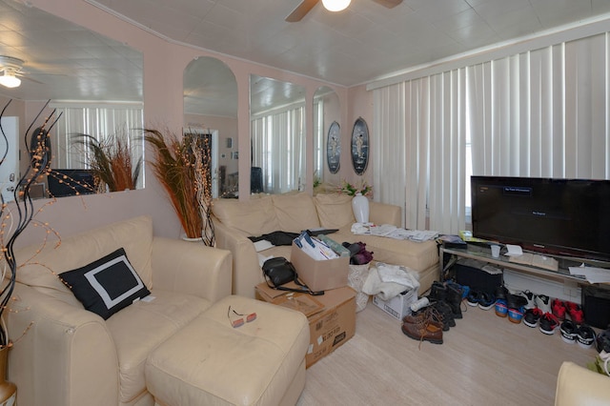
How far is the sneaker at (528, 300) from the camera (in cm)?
257.8
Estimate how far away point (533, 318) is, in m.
2.32
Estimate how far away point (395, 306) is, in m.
2.37
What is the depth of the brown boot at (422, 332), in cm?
209.7
